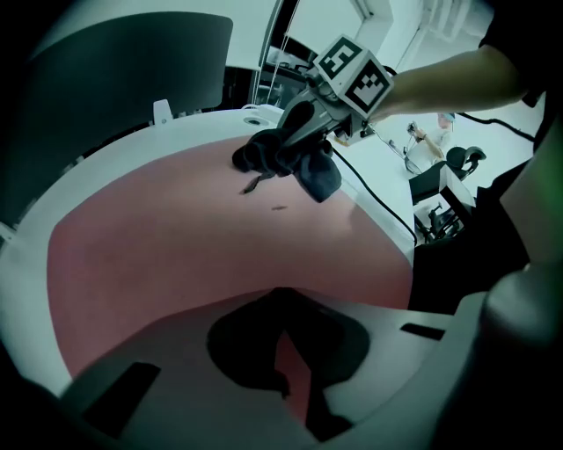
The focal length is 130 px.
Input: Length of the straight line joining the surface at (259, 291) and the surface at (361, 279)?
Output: 11.5 cm
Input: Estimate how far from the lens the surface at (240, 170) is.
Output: 16.8 cm
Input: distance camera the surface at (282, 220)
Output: 14.4 cm
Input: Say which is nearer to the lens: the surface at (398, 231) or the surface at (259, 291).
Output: The surface at (259, 291)
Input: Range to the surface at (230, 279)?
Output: 9.9 cm
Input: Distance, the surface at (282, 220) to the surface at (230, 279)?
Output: 7.9 cm
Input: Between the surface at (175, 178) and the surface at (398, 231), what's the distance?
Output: 37.2 cm
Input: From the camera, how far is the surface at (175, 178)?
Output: 13.2 cm
